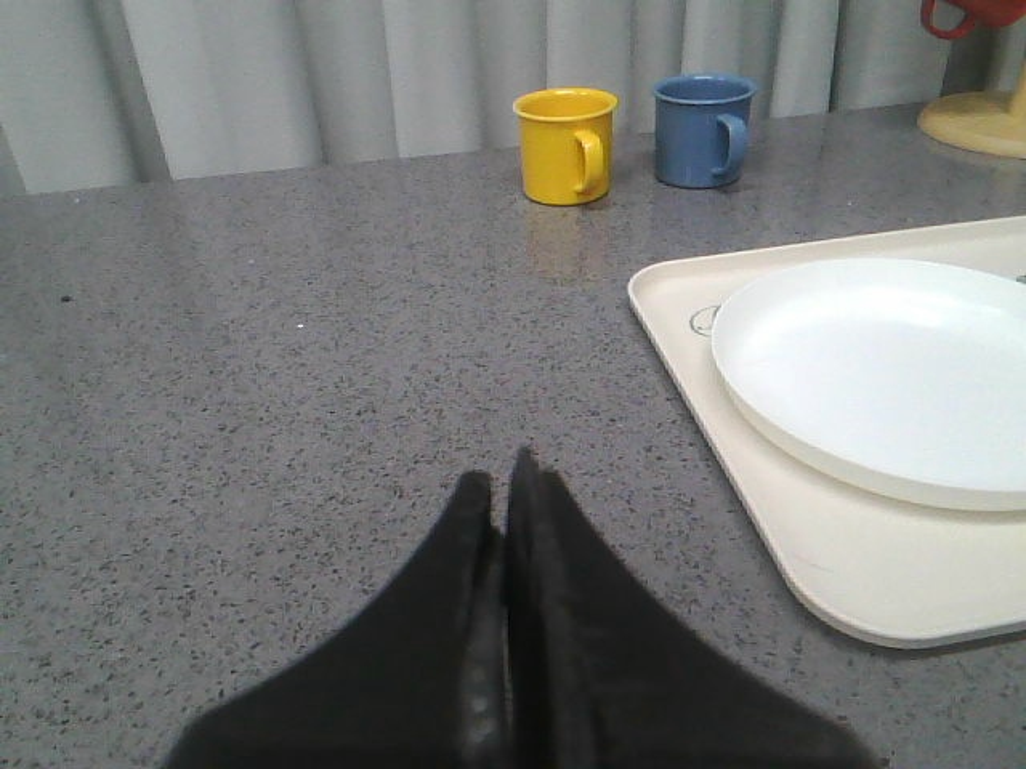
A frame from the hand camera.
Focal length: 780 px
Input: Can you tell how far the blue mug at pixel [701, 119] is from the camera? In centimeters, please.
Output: 57 centimeters
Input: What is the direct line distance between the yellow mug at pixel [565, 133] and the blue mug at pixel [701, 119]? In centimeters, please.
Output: 10 centimeters
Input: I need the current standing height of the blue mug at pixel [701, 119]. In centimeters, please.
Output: 6 centimeters
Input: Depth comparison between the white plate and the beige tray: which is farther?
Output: The white plate
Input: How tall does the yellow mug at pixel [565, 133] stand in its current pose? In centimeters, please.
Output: 7 centimeters
